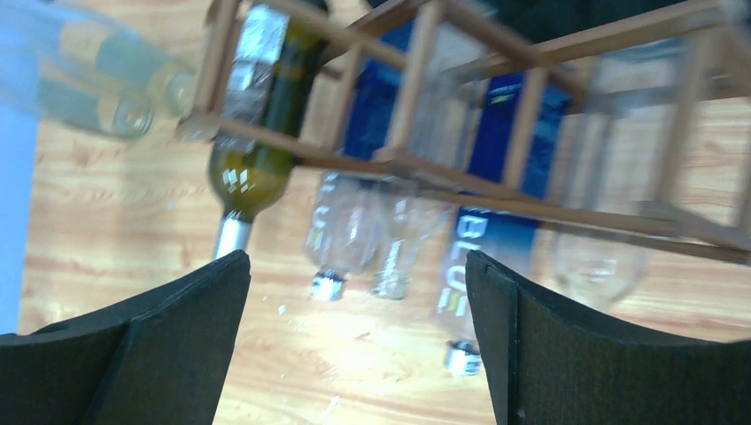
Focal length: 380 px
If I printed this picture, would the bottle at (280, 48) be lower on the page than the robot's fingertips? No
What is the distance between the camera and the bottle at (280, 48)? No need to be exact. 13 inches
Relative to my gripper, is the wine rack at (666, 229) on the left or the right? Right
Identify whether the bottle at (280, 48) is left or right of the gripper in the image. Left
